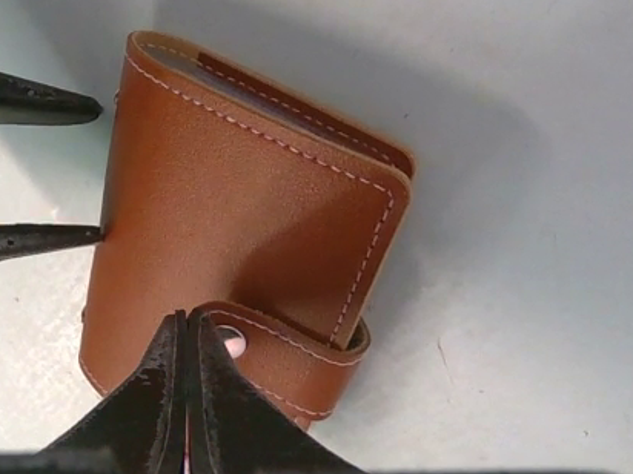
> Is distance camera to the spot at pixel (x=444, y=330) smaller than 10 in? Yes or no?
yes
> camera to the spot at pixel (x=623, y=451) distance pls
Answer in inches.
6.3 in
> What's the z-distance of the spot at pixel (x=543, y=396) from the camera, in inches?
6.4 in
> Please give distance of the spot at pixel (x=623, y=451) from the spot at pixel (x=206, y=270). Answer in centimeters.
10.1 cm
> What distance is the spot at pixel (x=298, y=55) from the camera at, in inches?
5.9 in
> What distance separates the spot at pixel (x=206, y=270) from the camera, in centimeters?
15.6 cm
